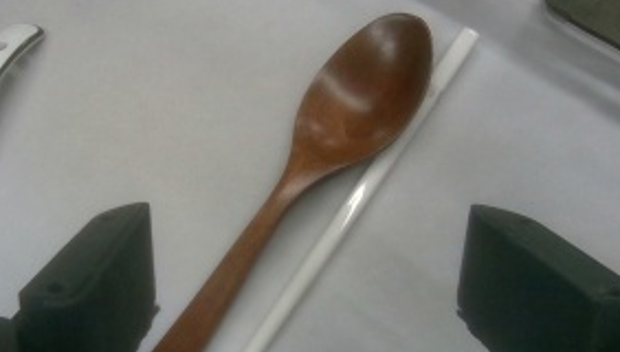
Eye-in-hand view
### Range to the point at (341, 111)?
Its depth is about 0.174 meters.

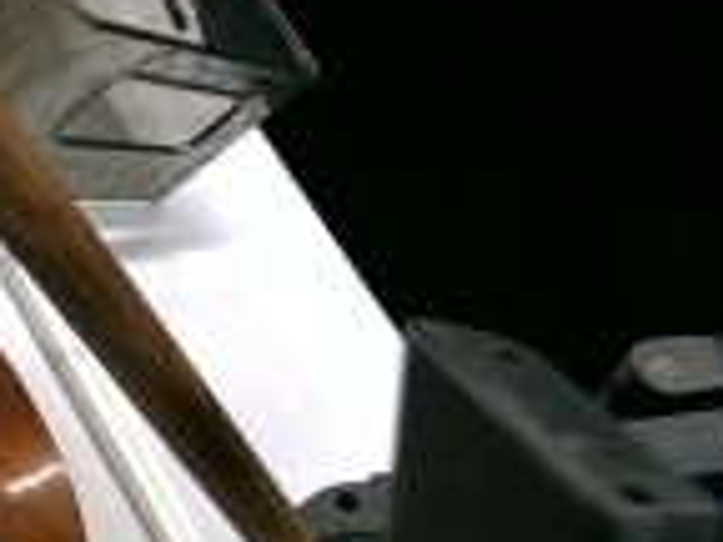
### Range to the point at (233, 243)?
Its depth is about 0.447 meters.

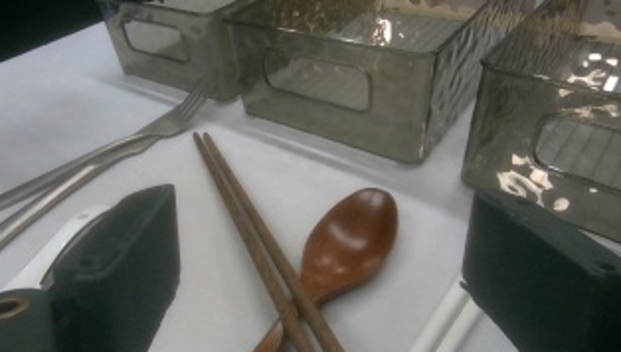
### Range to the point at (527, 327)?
Its depth is about 0.079 meters.

